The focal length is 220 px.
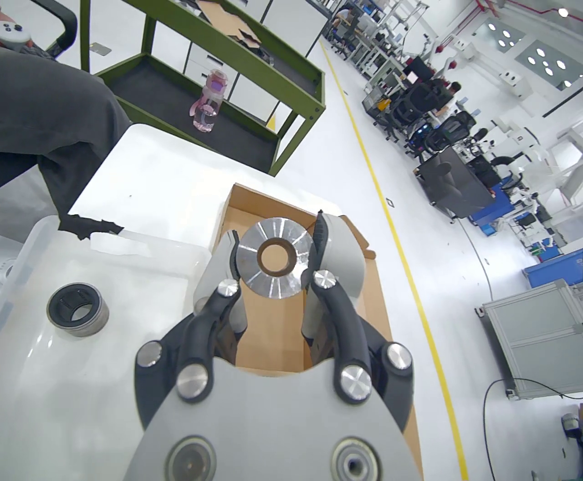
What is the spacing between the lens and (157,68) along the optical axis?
0.870 m

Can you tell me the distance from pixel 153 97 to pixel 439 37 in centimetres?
812.7

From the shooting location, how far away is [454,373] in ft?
5.236

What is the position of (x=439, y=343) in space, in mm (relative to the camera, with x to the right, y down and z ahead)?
(1222, 869, 1664)

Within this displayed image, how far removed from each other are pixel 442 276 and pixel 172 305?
269.3 centimetres

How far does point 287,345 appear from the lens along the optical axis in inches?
15.66

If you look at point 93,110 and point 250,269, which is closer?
point 250,269

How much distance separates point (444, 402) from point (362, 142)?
285.7 centimetres

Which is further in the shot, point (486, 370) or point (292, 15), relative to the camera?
point (486, 370)

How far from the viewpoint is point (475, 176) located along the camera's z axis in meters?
2.884

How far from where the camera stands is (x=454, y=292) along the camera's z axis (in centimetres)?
223.8

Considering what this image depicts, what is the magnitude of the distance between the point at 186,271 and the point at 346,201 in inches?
69.90

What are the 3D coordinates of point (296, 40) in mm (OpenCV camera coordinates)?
(77, -1283, 1383)

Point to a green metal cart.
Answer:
(293, 137)

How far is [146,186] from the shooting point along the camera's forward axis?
420 millimetres

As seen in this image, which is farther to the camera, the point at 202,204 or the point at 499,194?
the point at 499,194

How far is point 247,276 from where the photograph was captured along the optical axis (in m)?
0.110

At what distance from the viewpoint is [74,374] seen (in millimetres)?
251
